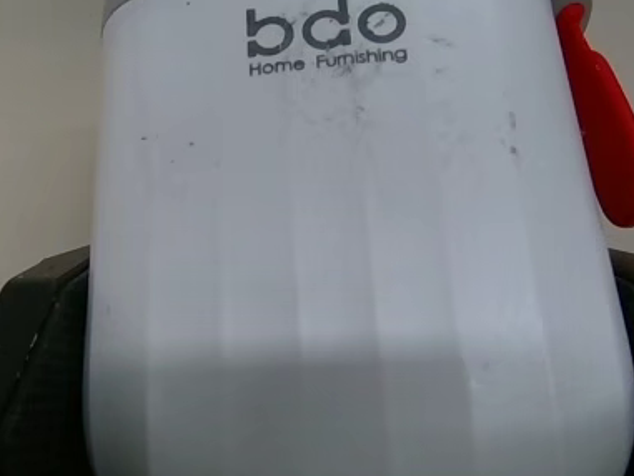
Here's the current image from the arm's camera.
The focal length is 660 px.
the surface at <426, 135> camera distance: 3 inches.
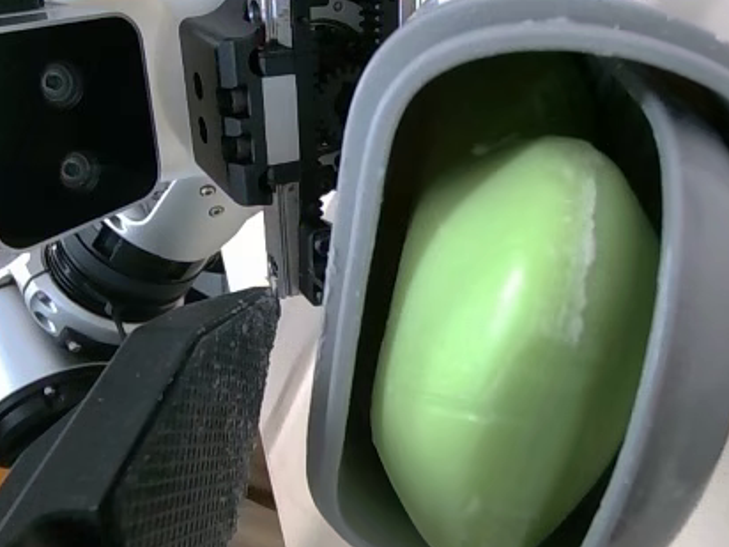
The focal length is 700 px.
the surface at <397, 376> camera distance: 3 inches.
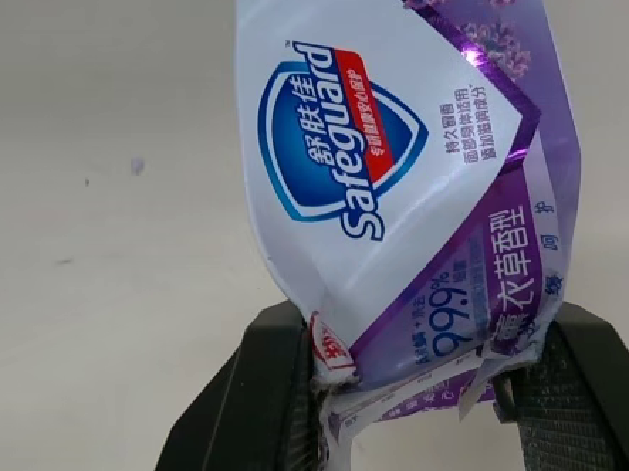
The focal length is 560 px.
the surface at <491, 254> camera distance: 3 inches.
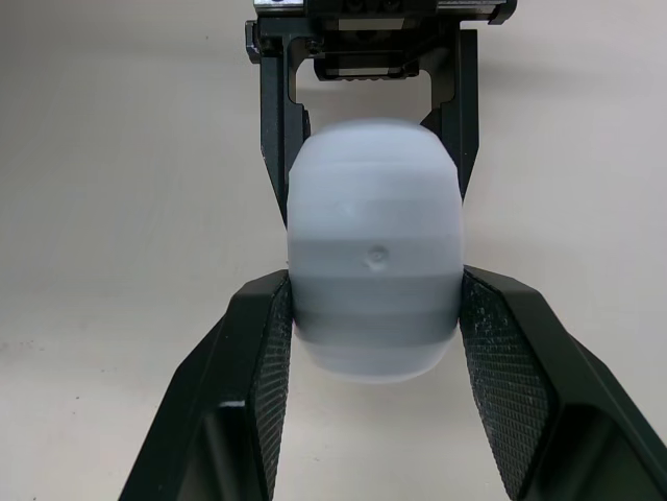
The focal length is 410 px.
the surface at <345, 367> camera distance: 4 inches.
